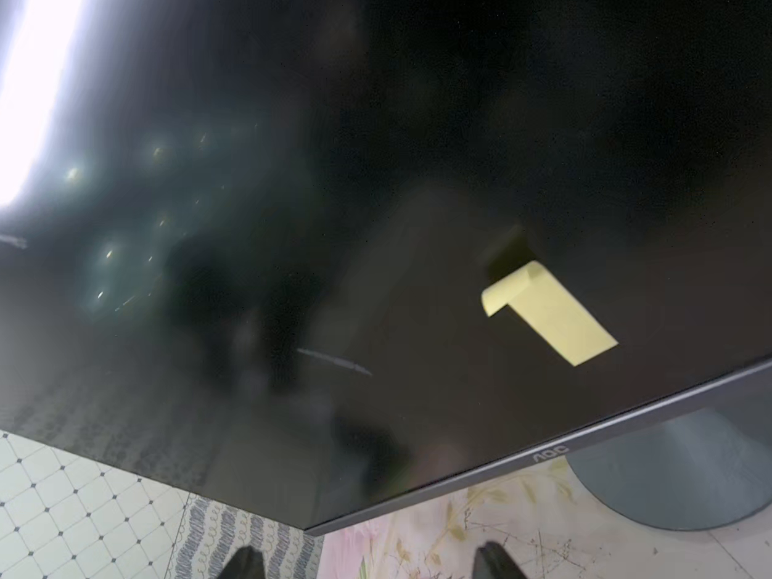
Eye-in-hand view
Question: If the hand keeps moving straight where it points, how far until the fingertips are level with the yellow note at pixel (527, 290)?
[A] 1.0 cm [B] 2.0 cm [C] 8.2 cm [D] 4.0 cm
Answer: C

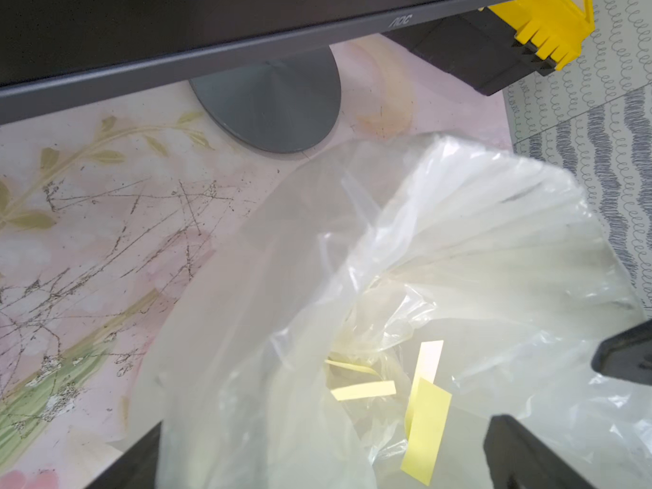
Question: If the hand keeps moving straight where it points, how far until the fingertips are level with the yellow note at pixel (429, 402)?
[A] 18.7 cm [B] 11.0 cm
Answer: B

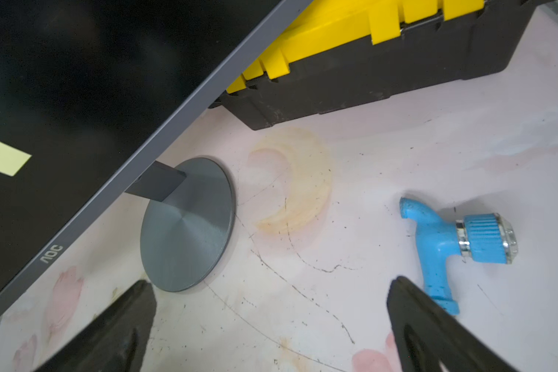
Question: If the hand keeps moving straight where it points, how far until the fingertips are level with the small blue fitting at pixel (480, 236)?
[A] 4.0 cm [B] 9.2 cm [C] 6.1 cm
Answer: B

